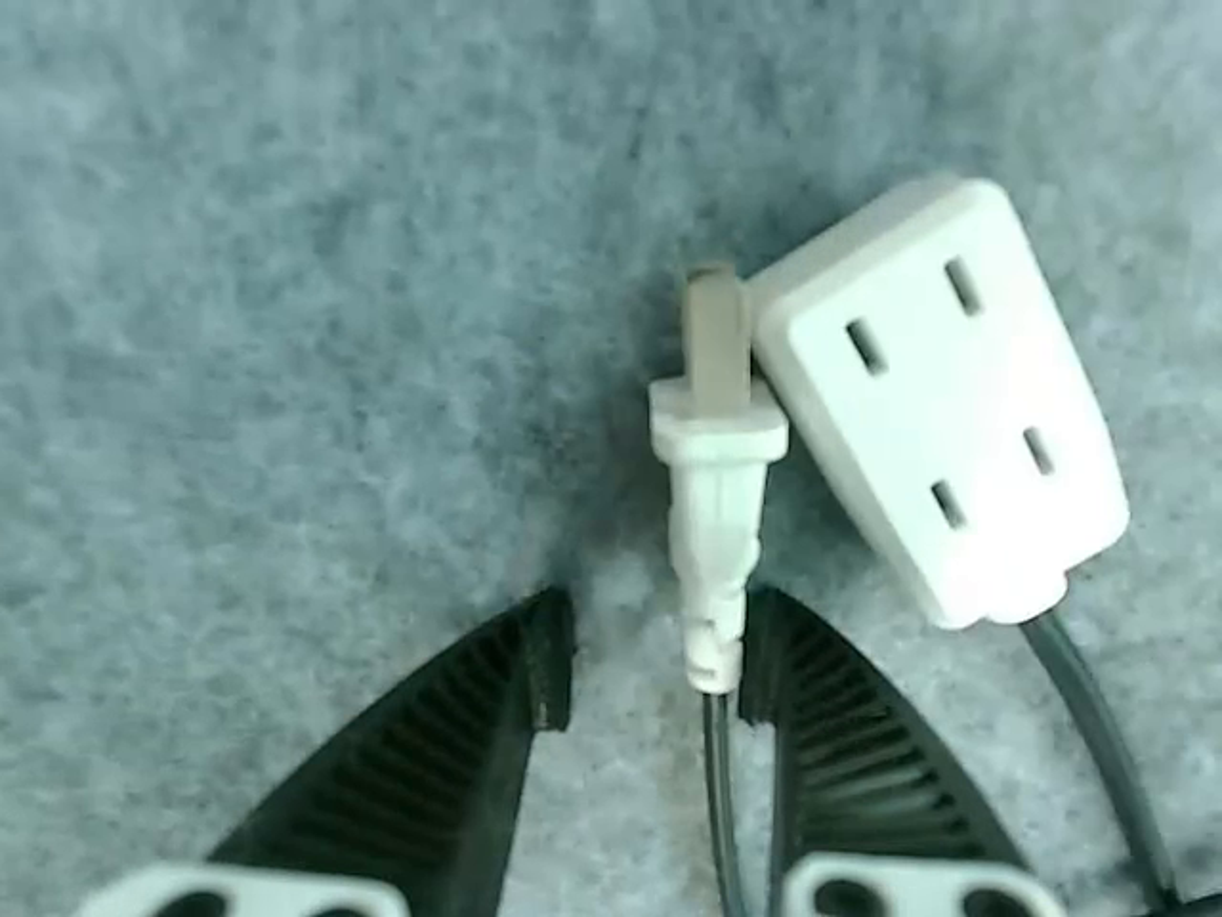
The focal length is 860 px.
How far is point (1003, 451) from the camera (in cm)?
9.3
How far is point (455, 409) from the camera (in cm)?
10.5
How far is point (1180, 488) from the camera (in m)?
0.12
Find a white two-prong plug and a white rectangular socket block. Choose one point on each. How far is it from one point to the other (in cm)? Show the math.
White two-prong plug: pixel (718, 428), depth: about 9.2 cm
White rectangular socket block: pixel (913, 348), depth: about 8.9 cm
Gap across the image: about 2.1 cm
Depth gap = 9.2 - 8.9 = 0.3 cm
Straight-line distance = sqrt(gap across the image^2 + depth gap^2) = sqrt(2.1^2 + 0.3^2) = 2.1 cm
